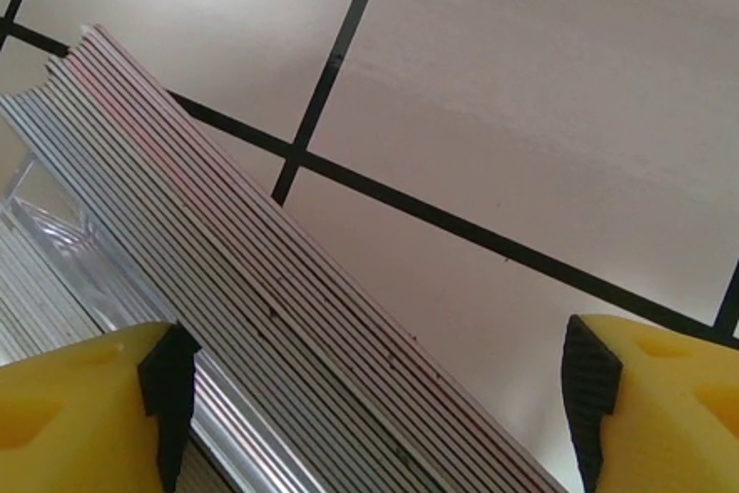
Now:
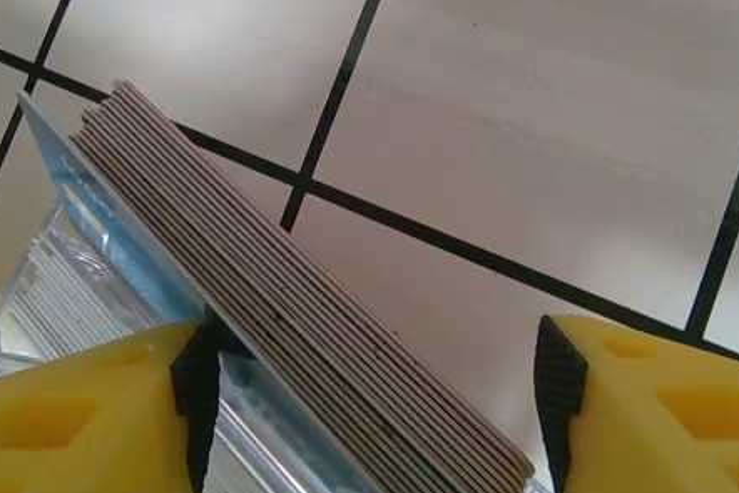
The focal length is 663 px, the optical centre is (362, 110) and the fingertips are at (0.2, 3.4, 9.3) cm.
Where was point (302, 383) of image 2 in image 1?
[296, 389]
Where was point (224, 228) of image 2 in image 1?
[210, 203]
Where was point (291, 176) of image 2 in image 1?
[284, 147]
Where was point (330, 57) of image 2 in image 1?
[324, 31]
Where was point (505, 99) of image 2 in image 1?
[517, 79]
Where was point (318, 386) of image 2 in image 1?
[316, 396]
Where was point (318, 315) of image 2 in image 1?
[320, 312]
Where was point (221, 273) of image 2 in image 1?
[205, 257]
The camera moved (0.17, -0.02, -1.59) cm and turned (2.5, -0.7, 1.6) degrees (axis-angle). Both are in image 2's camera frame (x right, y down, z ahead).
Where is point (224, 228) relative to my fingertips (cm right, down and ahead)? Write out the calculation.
Same point in image 1: (210, 203)
Lens distortion: small
Without the rotation = (210, 203) rotated by (-2.5, 0.7, -1.6) degrees = (221, 237)
Disparity in y = 237 - 228 = 9 px, too small to triangulate
Depth by eye ~ 9.4 cm
Right of the camera = (x - centre x) * depth / focal length = (224 - 362) * 9.4 / 663 = -2.0 cm
Down from the camera = (y - centre y) * depth / focal length = (228 - 110) * 9.4 / 663 = 1.7 cm
From the fingertips = (right, down, depth) - fingertips = (-2.0, 1.7, 9.4) - (0.2, 3.4, 9.3) = (-2.2, -1.7, 0.1) cm
Between the fingers? maybe
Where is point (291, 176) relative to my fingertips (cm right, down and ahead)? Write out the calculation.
Same point in image 1: (284, 147)
Lens distortion: small
Without the rotation = (284, 147) rotated by (-2.5, 0.7, -1.6) degrees = (293, 178)
Disparity in x = 293 - 291 = 2 px, too small to triangulate
Depth by eye ~ 17.9 cm
Right of the camera = (x - centre x) * depth / focal length = (291 - 362) * 17.9 / 663 = -1.9 cm
Down from the camera = (y - centre y) * depth / focal length = (176 - 110) * 17.9 / 663 = 1.8 cm
From the fingertips = (right, down, depth) - fingertips = (-1.9, 1.8, 17.9) - (0.2, 3.4, 9.3) = (-2.1, -1.6, 8.6) cm
Between the fingers? no
